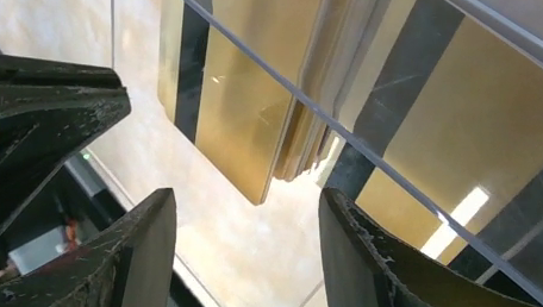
- 3D dist pixel (42,43) to pixel (235,86) (millimeters): 262
- camera depth of pixel (275,195) (millimeters): 226
- pixel (430,173) depth value (millimeters): 148
- pixel (303,201) vs pixel (470,145) depth delta (millimeters): 78
